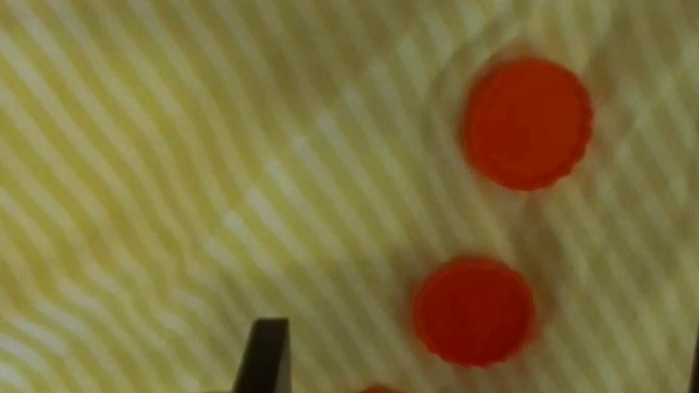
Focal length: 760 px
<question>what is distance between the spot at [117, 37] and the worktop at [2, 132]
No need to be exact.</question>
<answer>That's roughly 4 centimetres.</answer>
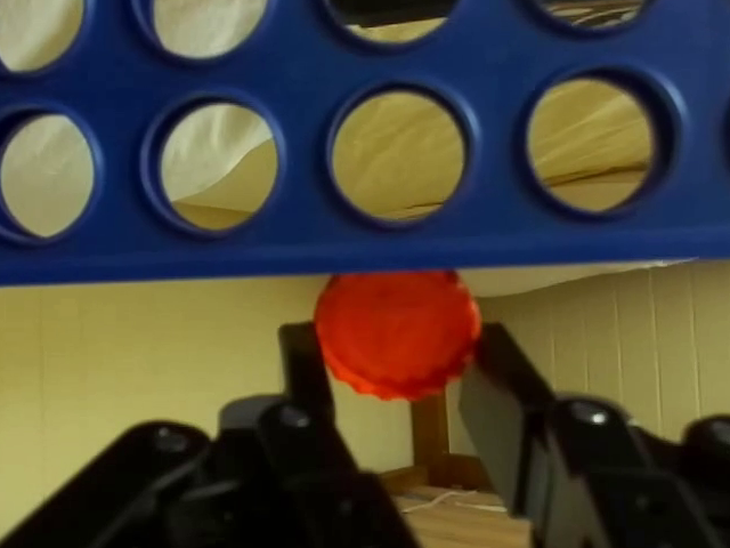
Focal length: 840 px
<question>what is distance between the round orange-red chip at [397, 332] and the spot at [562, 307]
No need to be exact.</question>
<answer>That's roughly 189 centimetres.</answer>
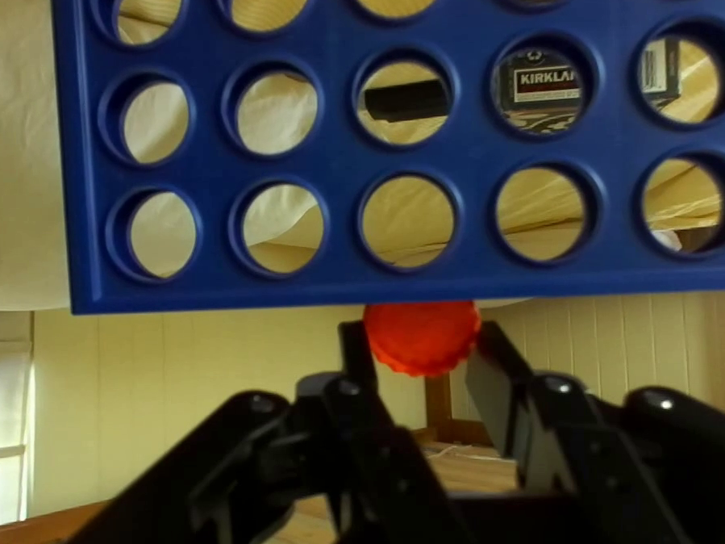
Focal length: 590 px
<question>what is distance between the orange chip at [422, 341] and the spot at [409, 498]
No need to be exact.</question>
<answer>That's roughly 7 centimetres.</answer>
